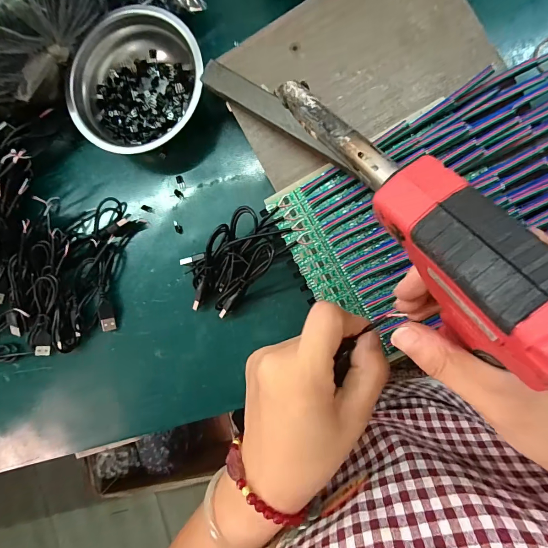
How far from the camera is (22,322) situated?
0.330 meters

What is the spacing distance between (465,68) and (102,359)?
0.414m

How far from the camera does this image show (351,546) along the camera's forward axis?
185mm

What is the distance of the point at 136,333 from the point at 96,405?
0.271ft

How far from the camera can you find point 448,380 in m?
0.163

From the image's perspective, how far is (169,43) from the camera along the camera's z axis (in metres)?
0.323

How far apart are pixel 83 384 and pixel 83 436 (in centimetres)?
5.2

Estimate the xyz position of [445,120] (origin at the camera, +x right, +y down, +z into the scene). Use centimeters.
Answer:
(13.2, -11.8, 26.2)

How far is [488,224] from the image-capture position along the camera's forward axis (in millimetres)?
109

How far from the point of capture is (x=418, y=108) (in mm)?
273

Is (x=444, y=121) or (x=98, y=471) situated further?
(x=98, y=471)

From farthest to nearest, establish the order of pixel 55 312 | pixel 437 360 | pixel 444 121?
1. pixel 55 312
2. pixel 444 121
3. pixel 437 360

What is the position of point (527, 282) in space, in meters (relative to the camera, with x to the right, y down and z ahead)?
(0.074, 0.003, 0.100)

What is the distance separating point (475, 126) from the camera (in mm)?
255

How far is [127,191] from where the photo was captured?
34.7 centimetres

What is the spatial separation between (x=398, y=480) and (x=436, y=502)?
2.3cm

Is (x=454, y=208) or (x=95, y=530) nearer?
(x=454, y=208)

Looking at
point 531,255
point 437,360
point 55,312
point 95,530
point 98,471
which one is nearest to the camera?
point 531,255

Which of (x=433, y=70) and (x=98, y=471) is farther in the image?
(x=98, y=471)

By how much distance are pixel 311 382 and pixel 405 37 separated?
0.916ft

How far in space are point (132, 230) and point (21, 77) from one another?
0.494 ft

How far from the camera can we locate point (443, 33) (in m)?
0.270

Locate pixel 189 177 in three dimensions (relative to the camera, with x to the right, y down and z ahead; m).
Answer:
(-0.084, -0.095, 0.334)
